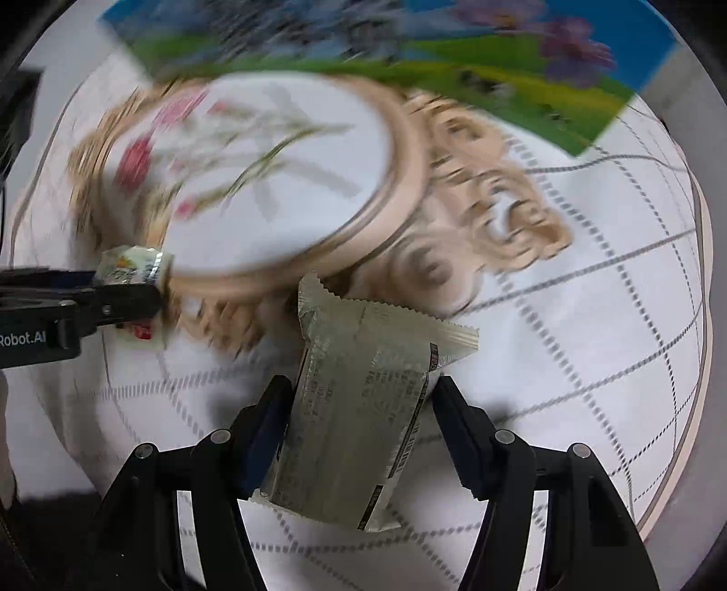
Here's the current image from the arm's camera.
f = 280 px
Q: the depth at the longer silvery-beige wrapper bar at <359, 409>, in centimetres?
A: 8.9 cm
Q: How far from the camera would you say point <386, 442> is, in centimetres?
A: 8.8 cm
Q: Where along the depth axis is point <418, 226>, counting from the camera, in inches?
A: 4.0 in
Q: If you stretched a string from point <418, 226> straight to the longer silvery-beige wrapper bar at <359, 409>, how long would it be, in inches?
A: 2.7 in
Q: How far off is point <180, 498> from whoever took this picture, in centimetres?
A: 12.4 cm
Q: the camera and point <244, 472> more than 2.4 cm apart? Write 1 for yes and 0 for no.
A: 1
